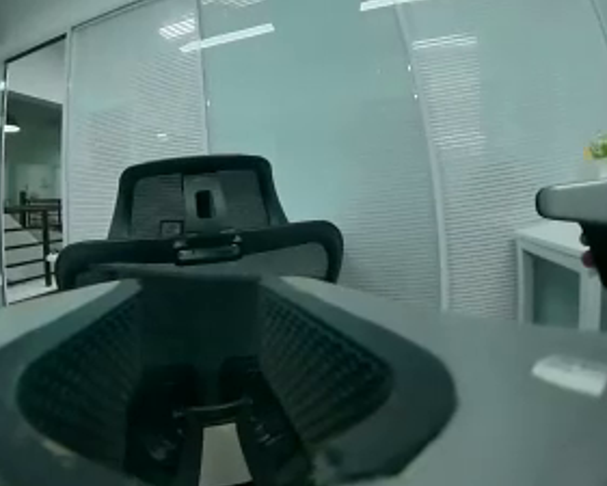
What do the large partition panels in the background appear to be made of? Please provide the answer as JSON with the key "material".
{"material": "glass"}

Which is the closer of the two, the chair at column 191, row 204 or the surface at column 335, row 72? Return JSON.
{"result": "chair at column 191, row 204"}

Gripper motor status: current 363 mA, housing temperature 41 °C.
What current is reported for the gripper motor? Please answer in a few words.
363 mA

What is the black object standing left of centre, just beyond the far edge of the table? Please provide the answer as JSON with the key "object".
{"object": "office chair"}

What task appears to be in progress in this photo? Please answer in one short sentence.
No specific task is evident, although someone at the right edge appears to be holding a grey and black item.

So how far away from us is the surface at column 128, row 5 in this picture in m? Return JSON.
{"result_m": 1.49}

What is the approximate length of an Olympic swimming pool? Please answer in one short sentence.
An Olympic swimming pool is 50 metres long.

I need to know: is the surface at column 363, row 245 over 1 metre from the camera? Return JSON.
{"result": true}

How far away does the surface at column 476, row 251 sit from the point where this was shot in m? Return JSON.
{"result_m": 1.55}

